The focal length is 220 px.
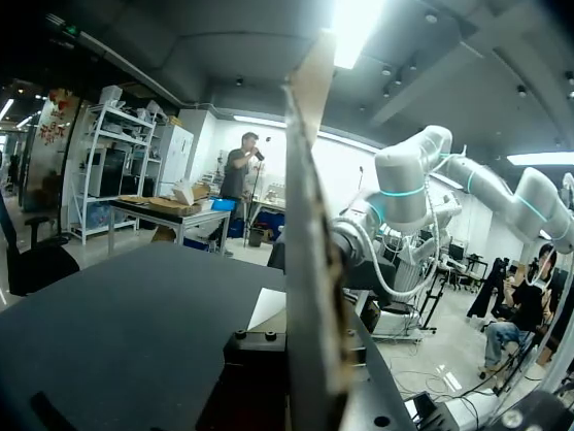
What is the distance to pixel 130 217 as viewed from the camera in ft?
8.992

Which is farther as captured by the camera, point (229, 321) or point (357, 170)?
point (357, 170)

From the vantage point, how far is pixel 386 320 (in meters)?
1.419

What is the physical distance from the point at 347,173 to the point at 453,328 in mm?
3859

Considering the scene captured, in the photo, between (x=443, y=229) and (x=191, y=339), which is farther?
(x=443, y=229)

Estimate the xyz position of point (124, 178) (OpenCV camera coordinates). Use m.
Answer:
(-2.358, -0.592, 2.469)

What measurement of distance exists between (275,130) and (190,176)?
7.118 feet

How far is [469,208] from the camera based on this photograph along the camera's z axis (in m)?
3.855

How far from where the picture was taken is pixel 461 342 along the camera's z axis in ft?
4.741

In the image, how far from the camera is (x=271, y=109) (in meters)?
4.283

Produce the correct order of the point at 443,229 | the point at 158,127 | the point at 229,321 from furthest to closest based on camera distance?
the point at 158,127 > the point at 443,229 > the point at 229,321

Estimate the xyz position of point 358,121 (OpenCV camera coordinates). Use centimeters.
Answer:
(154.3, -212.2, 430.9)

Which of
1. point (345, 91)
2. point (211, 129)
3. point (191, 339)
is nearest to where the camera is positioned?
point (191, 339)

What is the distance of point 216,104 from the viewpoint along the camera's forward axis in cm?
418.7

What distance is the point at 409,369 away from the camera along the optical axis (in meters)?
1.107

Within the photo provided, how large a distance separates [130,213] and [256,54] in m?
3.129

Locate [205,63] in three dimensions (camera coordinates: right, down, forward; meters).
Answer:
(-1.538, -2.909, 3.141)

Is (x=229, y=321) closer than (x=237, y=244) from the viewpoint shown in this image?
Yes

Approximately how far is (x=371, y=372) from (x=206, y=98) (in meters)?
5.212

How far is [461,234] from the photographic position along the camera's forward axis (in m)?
3.928

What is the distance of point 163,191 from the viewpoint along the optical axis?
3345 mm

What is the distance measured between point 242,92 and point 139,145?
2530mm

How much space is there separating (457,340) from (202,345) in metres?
2.562
